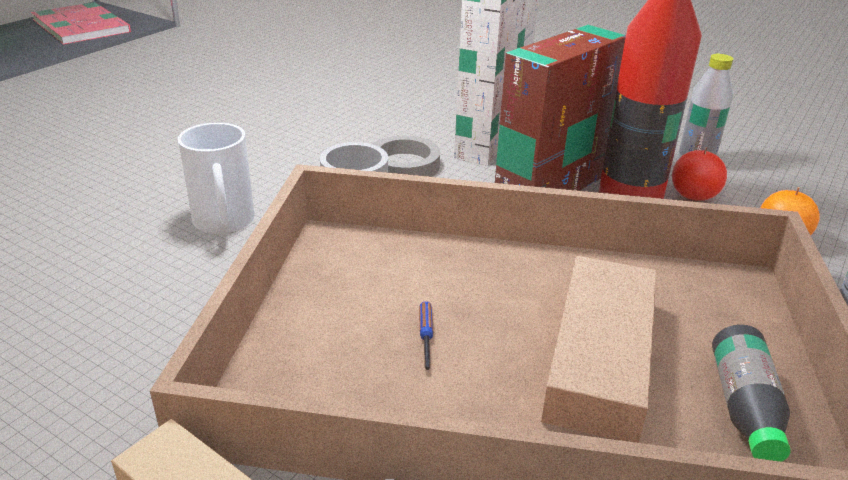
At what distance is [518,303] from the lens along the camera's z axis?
0.815 metres

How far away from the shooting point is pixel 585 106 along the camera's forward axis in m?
0.952

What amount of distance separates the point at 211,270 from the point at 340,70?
0.662 m

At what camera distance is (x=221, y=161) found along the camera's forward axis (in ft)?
2.861

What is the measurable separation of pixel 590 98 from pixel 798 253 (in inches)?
12.34

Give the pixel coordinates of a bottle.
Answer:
(753, 390)

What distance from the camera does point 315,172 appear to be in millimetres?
910

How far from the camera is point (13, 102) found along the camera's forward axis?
4.085 feet

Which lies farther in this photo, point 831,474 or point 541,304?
point 541,304

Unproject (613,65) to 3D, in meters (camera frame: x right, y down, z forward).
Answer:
(0.247, -0.227, 0.960)

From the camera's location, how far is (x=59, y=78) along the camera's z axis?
1.339m

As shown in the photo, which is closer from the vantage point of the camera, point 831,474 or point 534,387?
point 831,474

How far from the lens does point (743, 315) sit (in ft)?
2.646

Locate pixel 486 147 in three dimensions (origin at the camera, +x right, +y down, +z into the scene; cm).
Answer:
(9.1, -13.5, 107.8)

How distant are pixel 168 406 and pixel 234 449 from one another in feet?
0.215

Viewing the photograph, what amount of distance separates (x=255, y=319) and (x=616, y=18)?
1.292 m

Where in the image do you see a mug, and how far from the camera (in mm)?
(217,177), 853 mm

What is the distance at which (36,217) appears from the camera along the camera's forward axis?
37.19 inches
